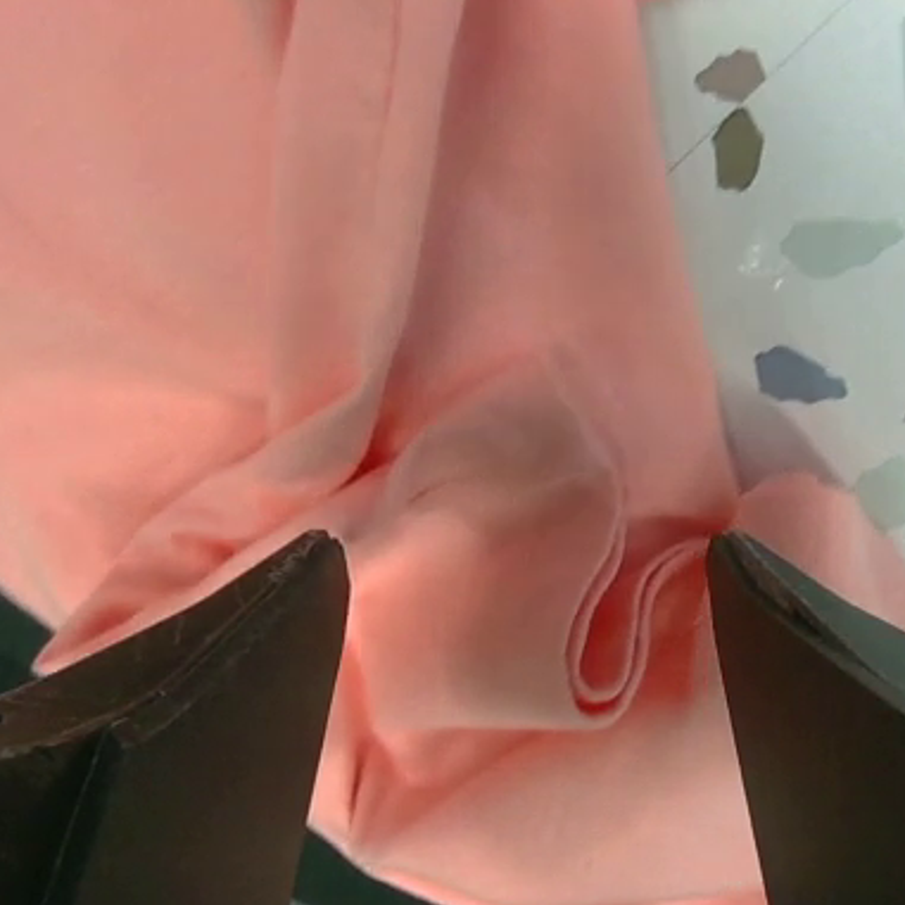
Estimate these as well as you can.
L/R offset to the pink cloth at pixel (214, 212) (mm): left by 52
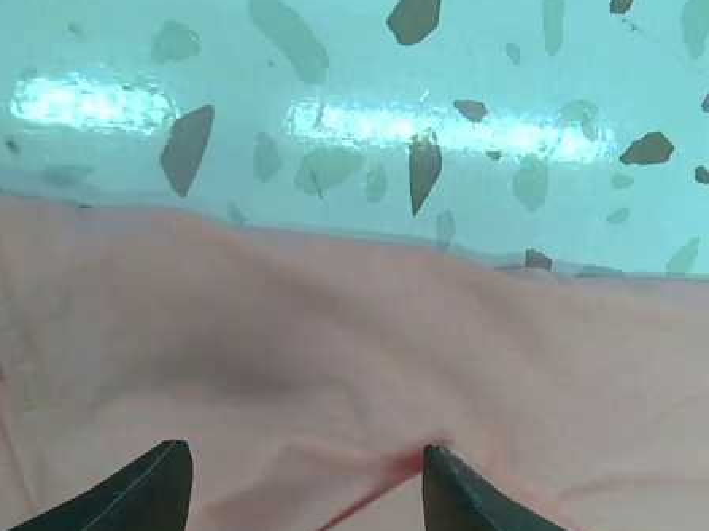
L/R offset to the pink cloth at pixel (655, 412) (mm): right by 131
